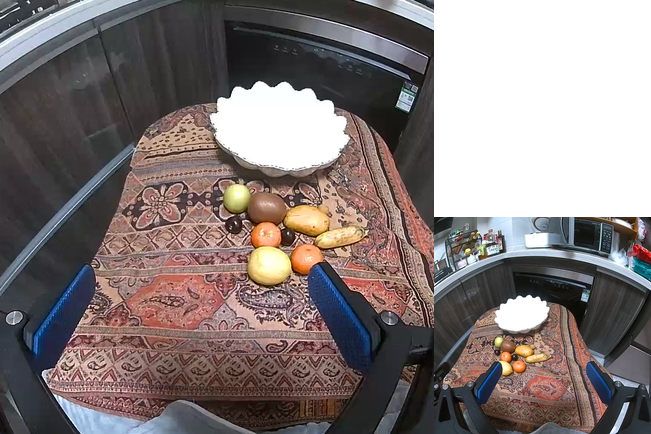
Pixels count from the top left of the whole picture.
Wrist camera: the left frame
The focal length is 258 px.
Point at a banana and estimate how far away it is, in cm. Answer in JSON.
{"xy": [340, 236], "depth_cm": 35.8}
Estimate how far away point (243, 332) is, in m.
0.307
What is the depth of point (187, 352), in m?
0.283
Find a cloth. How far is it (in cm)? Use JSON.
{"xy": [188, 307], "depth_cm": 33.8}
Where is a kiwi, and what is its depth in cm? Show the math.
Location: (266, 207)
Opposite edges: (266, 222), (269, 193)
Span in pixels = sqrt((269 - 266)**2 + (222 - 193)**2) = 29 px
Real span ~ 4.6 cm
Depth = focal length * real span / span in pixels = 258 * 4.6 / 29 = 40.9 cm
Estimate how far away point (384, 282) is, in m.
0.306
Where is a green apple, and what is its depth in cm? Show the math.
Location: (236, 198)
Opposite edges: (236, 183), (236, 213)
Span in pixels = 213 - 183 = 30 px
Real span ~ 5.0 cm
Depth = focal length * real span / span in pixels = 258 * 5.0 / 30 = 43.0 cm
